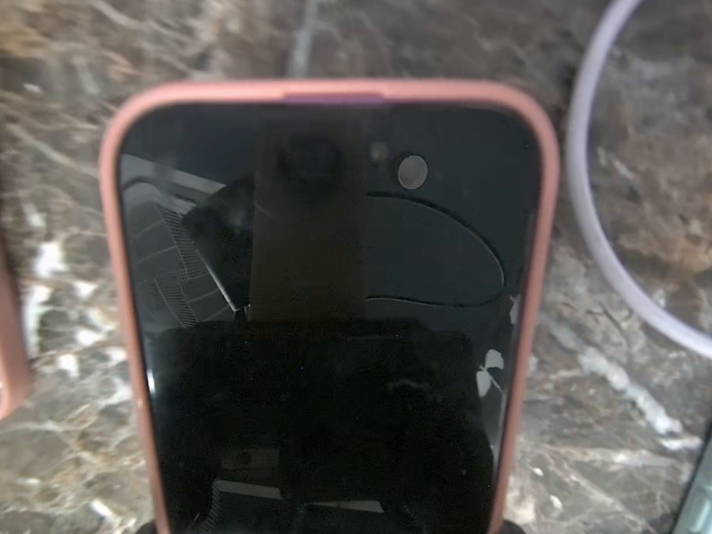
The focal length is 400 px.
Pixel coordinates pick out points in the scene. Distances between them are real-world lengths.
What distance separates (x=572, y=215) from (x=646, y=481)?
0.08 meters

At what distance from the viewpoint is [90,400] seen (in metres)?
0.12

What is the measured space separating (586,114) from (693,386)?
0.262 ft

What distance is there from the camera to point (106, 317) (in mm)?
112

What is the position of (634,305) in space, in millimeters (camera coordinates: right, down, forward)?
(74, 11, 115)

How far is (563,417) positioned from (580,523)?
37 millimetres

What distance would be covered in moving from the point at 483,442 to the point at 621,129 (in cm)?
8.1

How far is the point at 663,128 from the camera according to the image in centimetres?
11.1

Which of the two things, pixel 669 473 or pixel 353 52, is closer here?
pixel 353 52

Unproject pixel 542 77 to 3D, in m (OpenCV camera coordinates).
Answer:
(0.045, -0.043, 0.108)

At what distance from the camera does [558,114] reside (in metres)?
0.11

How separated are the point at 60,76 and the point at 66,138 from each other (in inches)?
0.56

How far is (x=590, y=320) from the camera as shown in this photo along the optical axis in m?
0.12

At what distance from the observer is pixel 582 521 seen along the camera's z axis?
0.421 feet

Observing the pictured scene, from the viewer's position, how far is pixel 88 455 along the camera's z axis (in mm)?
119

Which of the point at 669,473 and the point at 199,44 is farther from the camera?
the point at 669,473

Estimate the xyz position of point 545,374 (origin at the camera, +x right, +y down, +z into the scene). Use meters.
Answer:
(0.054, 0.030, 0.120)

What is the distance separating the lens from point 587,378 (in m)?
0.12

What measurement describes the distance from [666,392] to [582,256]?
0.05 metres

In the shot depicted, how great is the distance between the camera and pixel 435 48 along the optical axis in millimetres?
105
